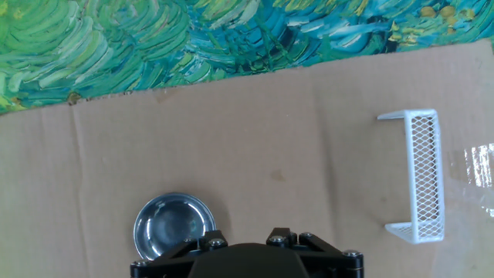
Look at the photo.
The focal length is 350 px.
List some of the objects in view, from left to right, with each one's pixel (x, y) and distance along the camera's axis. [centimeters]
metal bowl: [167, 220], 34.1 cm
white mesh rack: [422, 127], 33.8 cm

